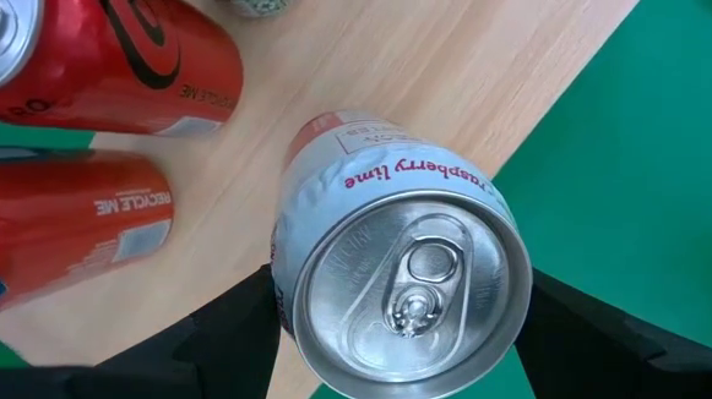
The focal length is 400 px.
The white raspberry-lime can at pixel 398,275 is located 2.3 cm from the end effector's fingertips.
